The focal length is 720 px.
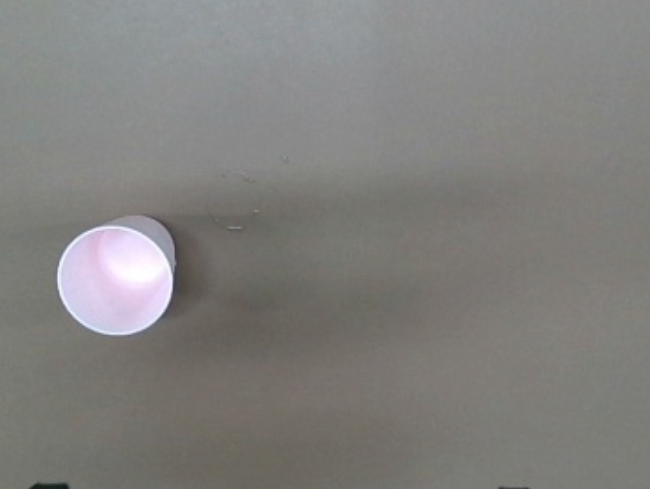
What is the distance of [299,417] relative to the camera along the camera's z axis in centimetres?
60.6

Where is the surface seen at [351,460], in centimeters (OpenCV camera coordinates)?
(2.3, 18.4, 62.0)

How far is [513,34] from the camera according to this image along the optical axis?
538 millimetres

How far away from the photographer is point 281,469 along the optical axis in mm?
617

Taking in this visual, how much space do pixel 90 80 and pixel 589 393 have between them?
0.480 m

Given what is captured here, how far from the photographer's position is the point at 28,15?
0.513m

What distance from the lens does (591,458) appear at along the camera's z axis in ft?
2.084

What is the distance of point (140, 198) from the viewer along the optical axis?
0.552 m

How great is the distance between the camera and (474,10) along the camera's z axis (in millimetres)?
532

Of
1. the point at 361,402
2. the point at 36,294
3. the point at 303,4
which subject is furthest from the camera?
the point at 361,402

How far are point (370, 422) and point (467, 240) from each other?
17.5 centimetres

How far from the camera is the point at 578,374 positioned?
614mm

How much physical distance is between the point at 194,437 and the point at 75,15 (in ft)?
1.132

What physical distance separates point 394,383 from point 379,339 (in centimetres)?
4.2

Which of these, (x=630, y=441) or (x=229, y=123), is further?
(x=630, y=441)

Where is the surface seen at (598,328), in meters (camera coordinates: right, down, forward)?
(0.231, 0.070, 0.604)

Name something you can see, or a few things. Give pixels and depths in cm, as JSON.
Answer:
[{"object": "cup", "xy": [117, 279], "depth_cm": 55.3}]

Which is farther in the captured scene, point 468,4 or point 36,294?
point 36,294
